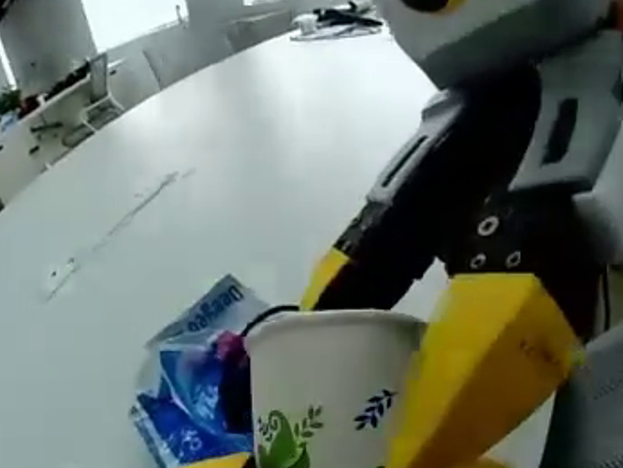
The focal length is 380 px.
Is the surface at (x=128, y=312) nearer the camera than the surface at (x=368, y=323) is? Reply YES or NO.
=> NO
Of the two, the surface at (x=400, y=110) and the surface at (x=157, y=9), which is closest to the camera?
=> The surface at (x=400, y=110), by the look of it.
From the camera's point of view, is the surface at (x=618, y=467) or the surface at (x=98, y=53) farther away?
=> My answer is the surface at (x=98, y=53).
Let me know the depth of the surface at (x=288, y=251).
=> I'd say 39.2 centimeters.
